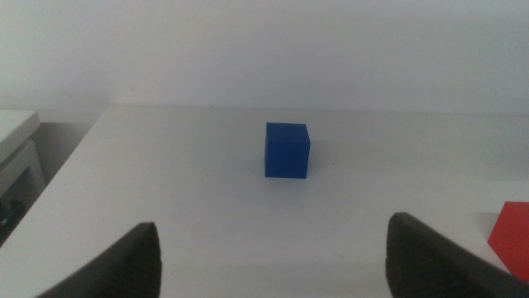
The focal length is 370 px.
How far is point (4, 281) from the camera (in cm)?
31.1
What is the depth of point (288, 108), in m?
0.656
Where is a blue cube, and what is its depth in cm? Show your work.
Pixel: (288, 149)
Opposite edges: (286, 177), (288, 123)
Size in the image = √((288 − 286)² + (177 − 123)²) = 54 px
Real size ≈ 6.9 cm
Distance from the camera = focal length × real size ÷ size in the image = 370 × 6.9 ÷ 54 = 47.3 cm
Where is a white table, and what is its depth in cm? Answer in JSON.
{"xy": [165, 190], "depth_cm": 43.3}
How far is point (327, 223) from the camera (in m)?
0.391
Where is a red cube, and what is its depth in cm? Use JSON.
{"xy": [511, 240], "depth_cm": 33.7}
